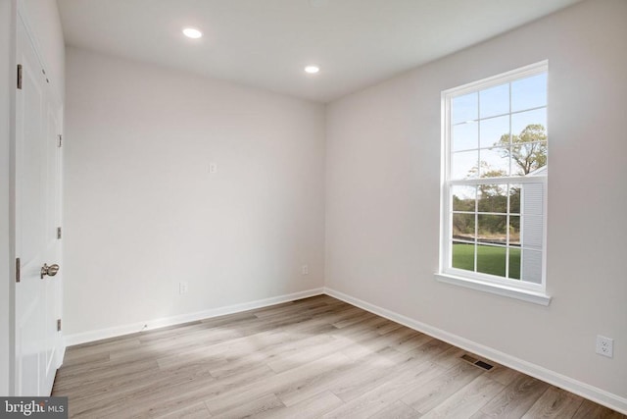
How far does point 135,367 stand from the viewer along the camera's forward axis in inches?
98.7

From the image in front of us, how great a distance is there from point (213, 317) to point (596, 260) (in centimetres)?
345

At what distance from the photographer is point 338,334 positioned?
10.4ft

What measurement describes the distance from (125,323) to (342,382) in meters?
2.19

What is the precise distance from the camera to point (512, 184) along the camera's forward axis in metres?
2.63

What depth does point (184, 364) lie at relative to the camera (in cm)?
256

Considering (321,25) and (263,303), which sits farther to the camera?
(263,303)

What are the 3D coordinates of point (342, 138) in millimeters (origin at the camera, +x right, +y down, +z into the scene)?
(382, -933, 4219)

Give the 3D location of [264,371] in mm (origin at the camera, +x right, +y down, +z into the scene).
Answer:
(-383, 1251, 2469)

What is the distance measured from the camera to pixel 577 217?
2207 millimetres

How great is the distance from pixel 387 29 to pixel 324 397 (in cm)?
277

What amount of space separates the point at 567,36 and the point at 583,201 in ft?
3.82

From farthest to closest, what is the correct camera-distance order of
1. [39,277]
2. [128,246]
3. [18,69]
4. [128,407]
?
[128,246]
[128,407]
[39,277]
[18,69]

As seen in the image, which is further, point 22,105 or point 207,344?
point 207,344

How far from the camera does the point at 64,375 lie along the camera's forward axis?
2.37 m

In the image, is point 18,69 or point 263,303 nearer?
point 18,69

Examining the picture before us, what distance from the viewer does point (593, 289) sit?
2137 millimetres

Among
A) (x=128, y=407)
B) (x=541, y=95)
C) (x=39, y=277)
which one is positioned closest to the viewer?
(x=39, y=277)

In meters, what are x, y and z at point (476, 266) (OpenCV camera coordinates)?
(1.46, 0.51, 2.85)

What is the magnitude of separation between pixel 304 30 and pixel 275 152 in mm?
1683

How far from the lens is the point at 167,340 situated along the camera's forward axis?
118 inches

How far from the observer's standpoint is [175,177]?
132 inches

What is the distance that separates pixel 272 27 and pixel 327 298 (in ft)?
10.6
